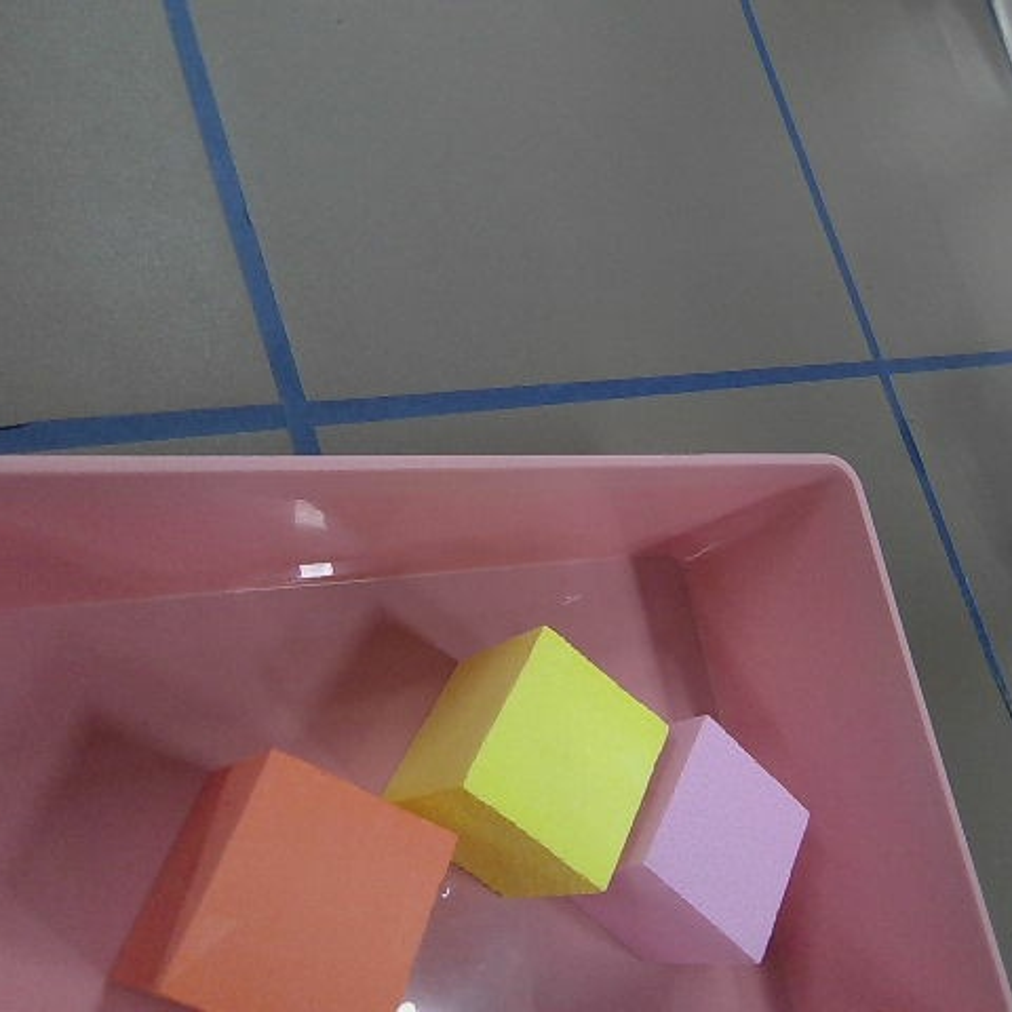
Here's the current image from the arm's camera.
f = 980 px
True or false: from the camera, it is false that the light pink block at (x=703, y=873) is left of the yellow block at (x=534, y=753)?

true

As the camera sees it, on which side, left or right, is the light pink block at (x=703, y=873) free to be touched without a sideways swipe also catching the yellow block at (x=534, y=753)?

right

